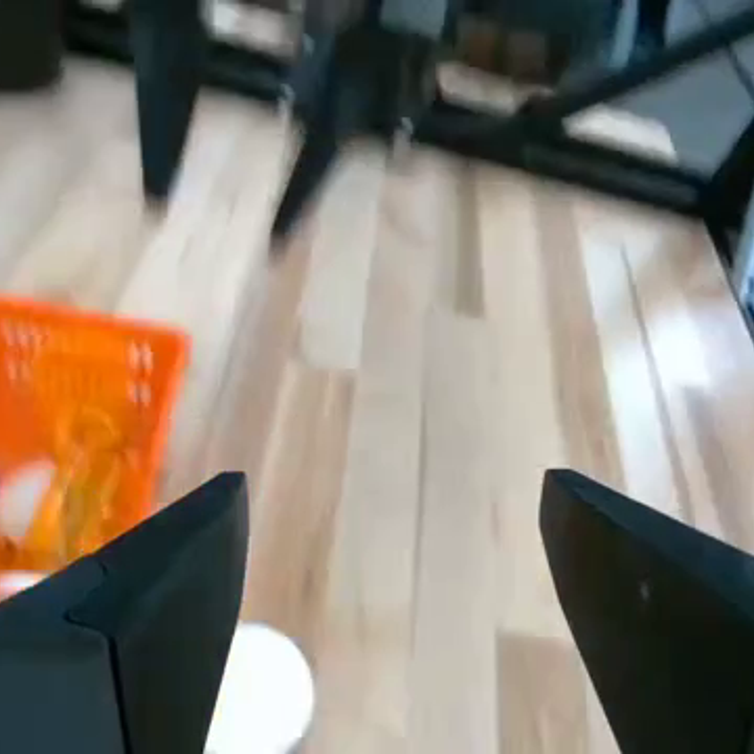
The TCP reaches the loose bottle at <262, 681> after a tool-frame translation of four centimetres left, twelve centimetres down and nine centimetres forward.
